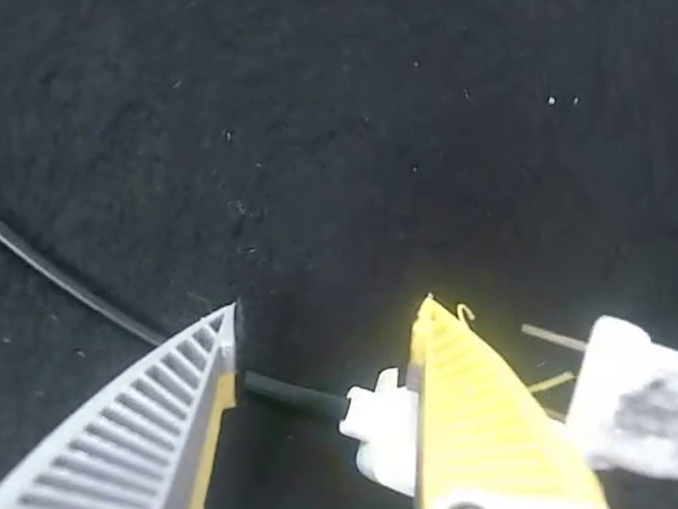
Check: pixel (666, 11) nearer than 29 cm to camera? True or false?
True.
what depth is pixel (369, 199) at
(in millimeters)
Approx. 172 mm.
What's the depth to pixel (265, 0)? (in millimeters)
Approx. 174 mm.
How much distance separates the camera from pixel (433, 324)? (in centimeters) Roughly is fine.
Approx. 12 cm.
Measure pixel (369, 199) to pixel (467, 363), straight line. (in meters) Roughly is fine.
Approx. 0.08 m.
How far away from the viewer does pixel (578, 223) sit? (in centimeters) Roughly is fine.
Approx. 19 cm.
